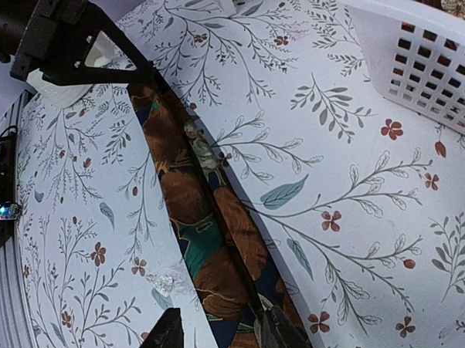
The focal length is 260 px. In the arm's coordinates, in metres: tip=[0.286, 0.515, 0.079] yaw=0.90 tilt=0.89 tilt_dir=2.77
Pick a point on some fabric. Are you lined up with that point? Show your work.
Fabric: at (212, 221)
Where the gripper would land if lowered vertically: (254, 307)
Gap right in the picture ≈ -0.025 m
Gap up in the picture ≈ 0.054 m
Picture right, in the arm's axes = (cos(yaw), sin(yaw)) = (cos(0.90), sin(0.90)) = (0.622, 0.783)
Picture up, in the arm's axes = (-sin(yaw), cos(yaw)) = (-0.783, 0.622)
Move = gap right × picture right + gap up × picture up = -0.025 × (0.622, 0.783) + 0.054 × (-0.783, 0.622) = (-0.058, 0.014) m
Target = tip + move = (0.286, 0.515) + (-0.058, 0.014) = (0.228, 0.529) m
Length of the move = √((-0.058)² + 0.014²) = 0.060 m
Lined up (within 0.02 m)? 0.060 ≥ 0.02, so no
